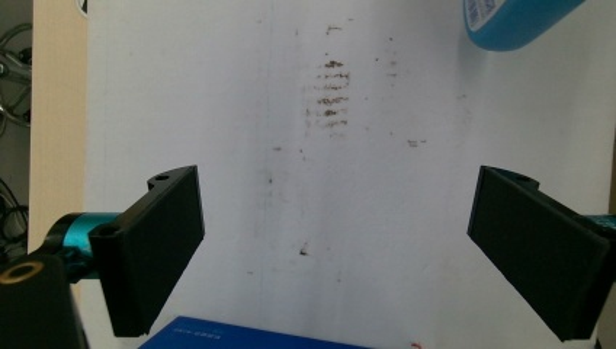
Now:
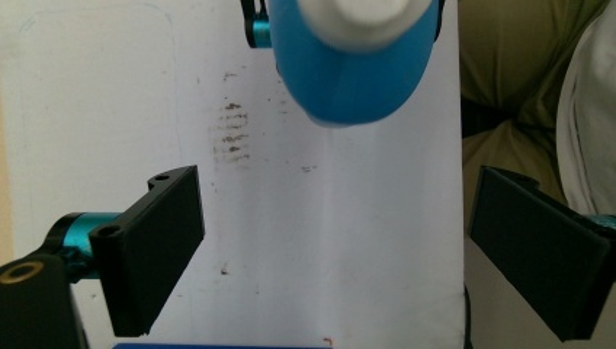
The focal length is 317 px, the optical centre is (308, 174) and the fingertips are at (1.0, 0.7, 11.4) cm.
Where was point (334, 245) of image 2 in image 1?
[438, 234]
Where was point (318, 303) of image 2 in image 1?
[411, 301]
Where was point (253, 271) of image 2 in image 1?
[337, 255]
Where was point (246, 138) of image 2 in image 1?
[345, 102]
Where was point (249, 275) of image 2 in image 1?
[331, 259]
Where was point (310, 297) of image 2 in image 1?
[401, 293]
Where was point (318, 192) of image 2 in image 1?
[425, 171]
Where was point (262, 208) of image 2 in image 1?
[355, 184]
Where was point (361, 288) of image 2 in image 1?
[465, 290]
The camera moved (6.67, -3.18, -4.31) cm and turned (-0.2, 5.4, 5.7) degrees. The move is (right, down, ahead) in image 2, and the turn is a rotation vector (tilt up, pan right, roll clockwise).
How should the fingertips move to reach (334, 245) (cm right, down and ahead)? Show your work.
Match in image 1: (438, 234)
Lens distortion: small
Corrected for the turn = (438, 234) rotated by (0.2, -5.4, -5.7) degrees = (409, 220)
Disparity in x = 409 − 334 = 75 px
Pixels from centre = 409 − 308 = 101 px
Depth = (focal length × move right − pixels from centre × move ahead) / disparity = (317 × 6.67 − 101 × (-4.31)) / 75 = (2114.39 − (-435.31)) / 75 = 2549.7 / 75 = 34.0 cm
Right of the camera = (x − centre x) × depth / focal length = (334 − 308) × 34.0 / 317 = 2.8 cm
Down from the camera = (y − centre y) × depth / focal length = (245 − 174) × 34.0 / 317 = 7.6 cm
Offset = (right, down, depth) − fingertips = (2.8, 7.6, 34.0) − (1.0, 0.7, 11.4) = (1.8, 6.9, 22.6) cm
Between the fingers? no
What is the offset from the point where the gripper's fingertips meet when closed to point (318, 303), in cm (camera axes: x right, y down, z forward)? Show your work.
Match in image 1: (411, 301)
Lens distortion: small
Corrected for the turn = (411, 301) rotated by (0.2, -5.4, -5.7) degrees = (390, 287)
Disparity in x = 390 − 318 = 72 px
Pixels from centre = 390 − 308 = 82 px
Depth = (focal length × move right − pixels from centre × move ahead) / disparity = (317 × 6.67 − 82 × (-4.31)) / 72 = (2114.39 − (-353.42)) / 72 = 2467.81 / 72 = 34.3 cm
Right of the camera = (x − centre x) × depth / focal length = (318 − 308) × 34.3 / 317 = 1.1 cm
Down from the camera = (y − centre y) × depth / focal length = (303 − 174) × 34.3 / 317 = 14.0 cm
Offset = (right, down, depth) − fingertips = (1.1, 14.0, 34.3) − (1.0, 0.7, 11.4) = (0.1, 13.3, 22.9) cm
Between the fingers? no
